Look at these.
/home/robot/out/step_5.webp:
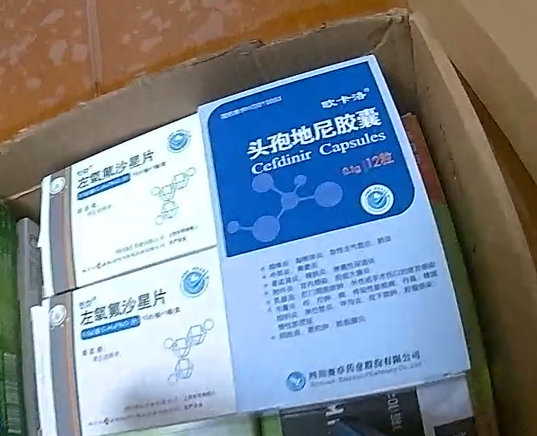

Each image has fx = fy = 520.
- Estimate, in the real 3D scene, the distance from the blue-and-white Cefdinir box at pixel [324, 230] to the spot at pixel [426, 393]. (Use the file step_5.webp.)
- approximately 6.1 centimetres
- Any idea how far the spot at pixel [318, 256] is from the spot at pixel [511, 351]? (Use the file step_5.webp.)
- approximately 6.7 centimetres
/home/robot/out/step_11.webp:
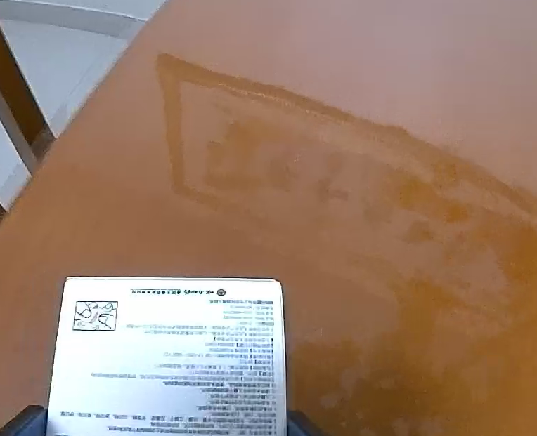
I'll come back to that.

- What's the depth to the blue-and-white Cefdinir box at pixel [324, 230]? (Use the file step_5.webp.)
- approximately 16.5 centimetres
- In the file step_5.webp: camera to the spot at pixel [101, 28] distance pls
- approximately 38.9 centimetres
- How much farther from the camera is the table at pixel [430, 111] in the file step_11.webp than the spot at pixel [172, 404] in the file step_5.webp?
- 5.6 centimetres
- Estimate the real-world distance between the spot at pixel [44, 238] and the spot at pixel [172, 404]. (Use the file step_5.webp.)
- approximately 9.7 centimetres
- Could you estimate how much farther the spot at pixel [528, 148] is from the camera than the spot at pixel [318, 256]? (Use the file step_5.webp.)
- approximately 7.5 centimetres
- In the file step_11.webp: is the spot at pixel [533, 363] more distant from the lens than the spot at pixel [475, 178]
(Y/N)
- N
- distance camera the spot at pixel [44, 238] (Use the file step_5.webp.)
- approximately 21.6 centimetres
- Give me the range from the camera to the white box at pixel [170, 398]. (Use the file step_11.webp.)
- approximately 12.9 centimetres
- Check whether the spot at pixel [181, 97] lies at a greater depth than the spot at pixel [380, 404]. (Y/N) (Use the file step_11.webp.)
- Y
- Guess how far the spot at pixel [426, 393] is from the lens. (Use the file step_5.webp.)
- approximately 15.4 centimetres
